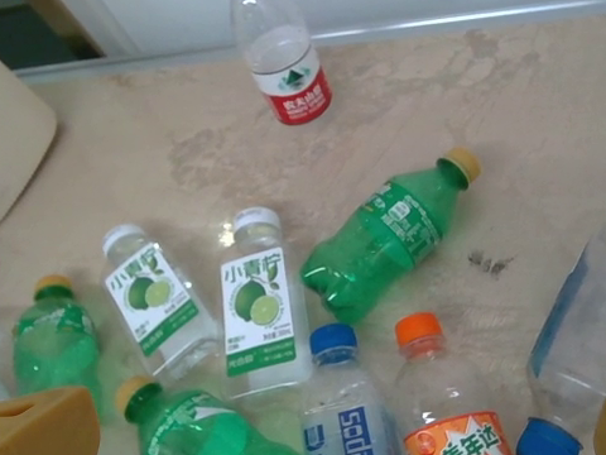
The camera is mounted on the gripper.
- Before grasping the orange-capped bottle near (x=452, y=440), what lateral and vertical alignment move is needed? In cm, please. Roughly is fine.
= right: 6; down: 15
- The green bottle near (x=383, y=238): nearer than 40 cm to the end effector's fingertips? (yes/no)
= Yes.
- How far must I push the gripper forward so the fingertips line up with the orange-capped bottle near (x=452, y=440)? In cm, please. Roughly is fine. Digits only.
= 12
